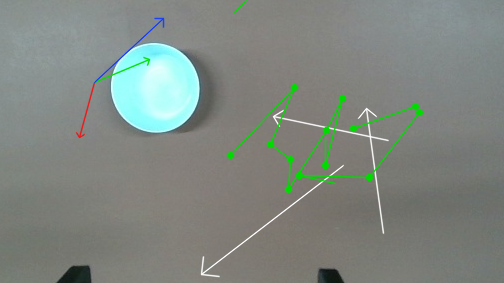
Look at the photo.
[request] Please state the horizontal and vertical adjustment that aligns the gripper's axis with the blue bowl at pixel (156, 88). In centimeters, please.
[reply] left 9.7, up 8.3
